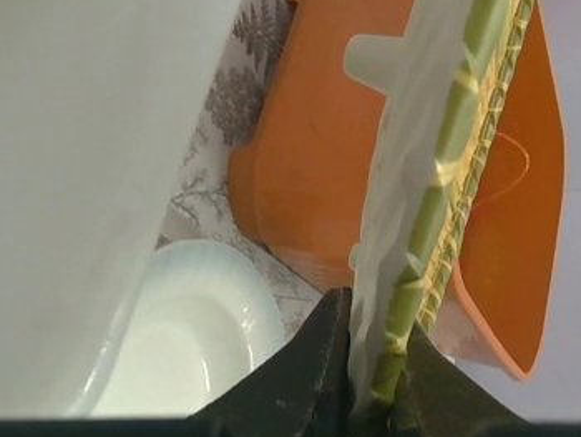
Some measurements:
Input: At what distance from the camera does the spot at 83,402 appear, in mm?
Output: The camera is 195mm from the spot at 83,402.
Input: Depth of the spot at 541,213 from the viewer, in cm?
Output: About 68.9cm from the camera.
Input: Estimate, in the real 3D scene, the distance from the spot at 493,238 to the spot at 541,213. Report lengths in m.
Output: It's about 0.059m.
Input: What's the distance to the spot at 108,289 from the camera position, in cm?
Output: It's roughly 20.2cm from the lens.
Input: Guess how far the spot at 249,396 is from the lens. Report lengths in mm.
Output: 86mm or so.
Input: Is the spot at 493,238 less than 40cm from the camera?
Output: No
